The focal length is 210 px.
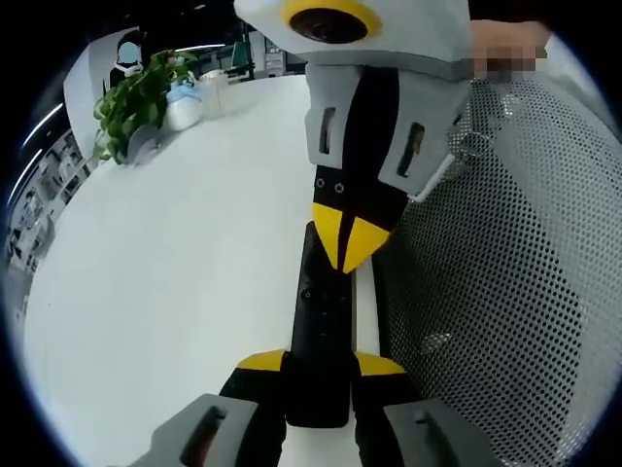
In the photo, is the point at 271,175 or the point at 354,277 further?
the point at 271,175

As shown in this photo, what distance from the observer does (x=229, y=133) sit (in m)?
0.33

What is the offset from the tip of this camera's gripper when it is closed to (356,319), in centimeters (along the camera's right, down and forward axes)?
(2.8, 0.0, 1.2)

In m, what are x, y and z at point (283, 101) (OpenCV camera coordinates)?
(-0.102, -0.399, 0.453)

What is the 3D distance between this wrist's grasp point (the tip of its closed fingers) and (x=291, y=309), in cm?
2.9

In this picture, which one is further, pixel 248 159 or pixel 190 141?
pixel 190 141

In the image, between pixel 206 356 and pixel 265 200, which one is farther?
pixel 265 200

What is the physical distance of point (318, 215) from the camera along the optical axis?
13.2 cm

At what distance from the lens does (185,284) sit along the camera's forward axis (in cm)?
15.4

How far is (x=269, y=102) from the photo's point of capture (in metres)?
0.45

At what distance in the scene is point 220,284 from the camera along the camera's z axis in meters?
0.16

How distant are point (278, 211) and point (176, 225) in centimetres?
12.5

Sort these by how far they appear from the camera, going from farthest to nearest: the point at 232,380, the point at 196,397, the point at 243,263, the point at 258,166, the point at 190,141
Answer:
1. the point at 190,141
2. the point at 258,166
3. the point at 243,263
4. the point at 196,397
5. the point at 232,380

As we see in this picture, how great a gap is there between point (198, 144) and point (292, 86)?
0.53m

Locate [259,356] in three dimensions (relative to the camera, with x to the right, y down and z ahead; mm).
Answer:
(-33, 59, 96)

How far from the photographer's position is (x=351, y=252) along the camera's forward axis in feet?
0.43

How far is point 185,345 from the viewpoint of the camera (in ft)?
0.40

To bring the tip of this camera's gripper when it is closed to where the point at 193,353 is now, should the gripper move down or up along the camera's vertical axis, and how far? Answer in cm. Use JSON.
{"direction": "down", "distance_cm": 3.2}

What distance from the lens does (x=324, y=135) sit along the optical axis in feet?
0.36

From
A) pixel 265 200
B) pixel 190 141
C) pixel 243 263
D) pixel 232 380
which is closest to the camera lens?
pixel 232 380

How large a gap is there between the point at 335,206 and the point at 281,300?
80mm

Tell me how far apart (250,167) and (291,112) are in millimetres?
240

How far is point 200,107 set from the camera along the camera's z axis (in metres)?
0.40

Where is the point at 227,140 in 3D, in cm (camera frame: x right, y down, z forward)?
(-17.0, -19.5, 31.1)

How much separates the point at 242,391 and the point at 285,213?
0.16 metres

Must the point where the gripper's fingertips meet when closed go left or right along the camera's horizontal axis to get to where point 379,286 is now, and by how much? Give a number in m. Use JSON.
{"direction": "right", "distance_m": 0.049}

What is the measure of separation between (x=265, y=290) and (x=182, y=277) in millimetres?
86
